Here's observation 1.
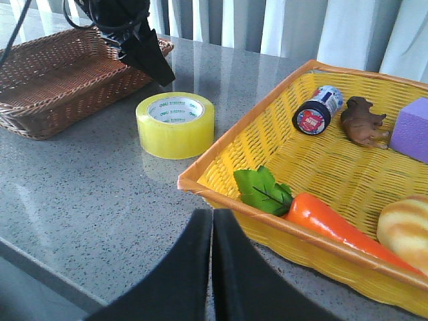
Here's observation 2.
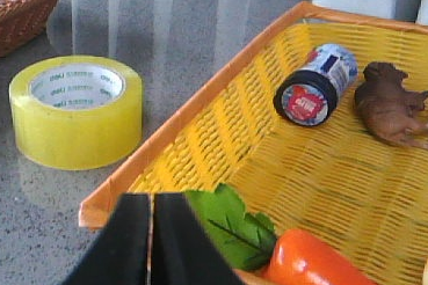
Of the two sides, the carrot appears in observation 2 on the right.
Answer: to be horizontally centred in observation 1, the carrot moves left.
